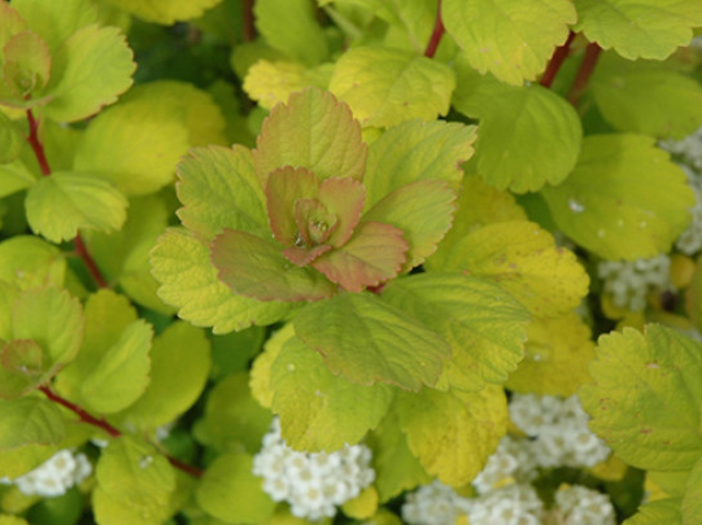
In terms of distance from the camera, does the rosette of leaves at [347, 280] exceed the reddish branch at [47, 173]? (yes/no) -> No.
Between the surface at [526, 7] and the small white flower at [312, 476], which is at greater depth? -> The small white flower at [312, 476].
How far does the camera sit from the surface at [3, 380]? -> Approx. 0.326 m.
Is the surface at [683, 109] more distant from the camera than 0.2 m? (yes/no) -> Yes.
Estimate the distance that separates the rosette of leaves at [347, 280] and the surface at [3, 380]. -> Approx. 0.087 m.
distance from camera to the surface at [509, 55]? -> Approx. 0.305 m.
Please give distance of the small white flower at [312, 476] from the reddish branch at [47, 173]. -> Approx. 0.093 m.
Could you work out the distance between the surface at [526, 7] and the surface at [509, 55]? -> Approx. 0.010 m.
